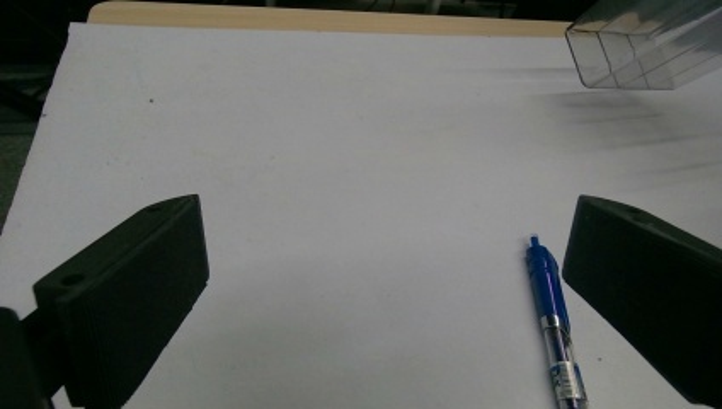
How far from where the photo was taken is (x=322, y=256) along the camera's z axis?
19.5 centimetres

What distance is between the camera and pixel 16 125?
1.007m

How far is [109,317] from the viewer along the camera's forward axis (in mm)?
58

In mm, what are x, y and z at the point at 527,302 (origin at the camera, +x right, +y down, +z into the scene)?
(89, 52, 198)

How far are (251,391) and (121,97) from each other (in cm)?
21.3

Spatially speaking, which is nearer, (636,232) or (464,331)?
(636,232)

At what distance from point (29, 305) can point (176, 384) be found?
73mm

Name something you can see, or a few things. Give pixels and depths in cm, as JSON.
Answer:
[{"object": "blue pen", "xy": [550, 324], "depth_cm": 18.2}]

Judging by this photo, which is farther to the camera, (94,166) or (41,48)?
(41,48)

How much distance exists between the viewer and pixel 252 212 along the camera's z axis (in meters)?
0.206

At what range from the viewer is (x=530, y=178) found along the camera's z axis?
26.8 centimetres

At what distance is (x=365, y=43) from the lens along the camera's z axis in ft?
1.174

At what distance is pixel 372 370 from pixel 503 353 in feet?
0.214

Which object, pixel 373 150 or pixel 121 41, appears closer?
pixel 373 150

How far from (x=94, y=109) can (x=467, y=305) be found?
25.7 cm

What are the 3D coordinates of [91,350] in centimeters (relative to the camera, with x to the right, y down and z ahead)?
(-4.0, 2.2, 5.5)

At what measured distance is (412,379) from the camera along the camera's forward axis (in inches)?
6.38

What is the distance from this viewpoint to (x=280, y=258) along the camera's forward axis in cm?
19.0
